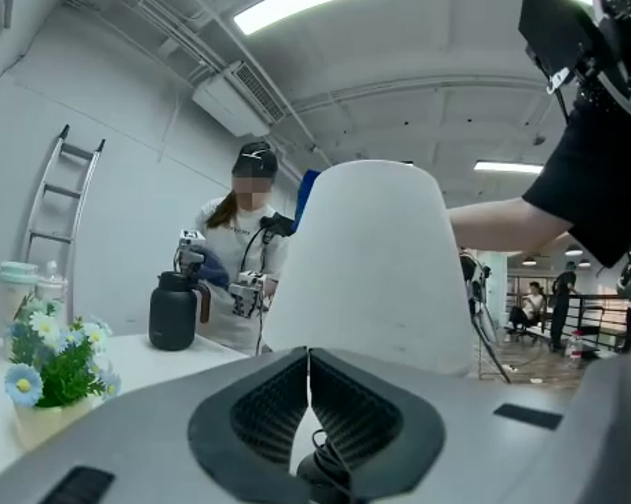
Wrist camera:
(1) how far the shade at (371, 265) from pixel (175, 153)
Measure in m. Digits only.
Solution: 2.77
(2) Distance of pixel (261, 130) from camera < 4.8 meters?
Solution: yes
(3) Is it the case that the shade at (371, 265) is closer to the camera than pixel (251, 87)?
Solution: yes
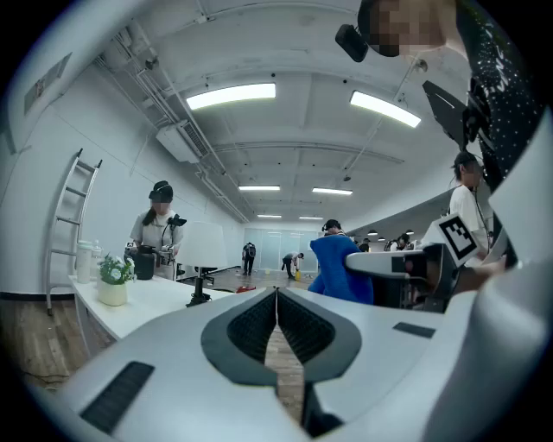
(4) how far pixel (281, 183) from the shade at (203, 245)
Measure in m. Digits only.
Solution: 4.58
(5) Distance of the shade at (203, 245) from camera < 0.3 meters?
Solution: no
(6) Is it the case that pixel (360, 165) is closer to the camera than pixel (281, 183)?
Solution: yes
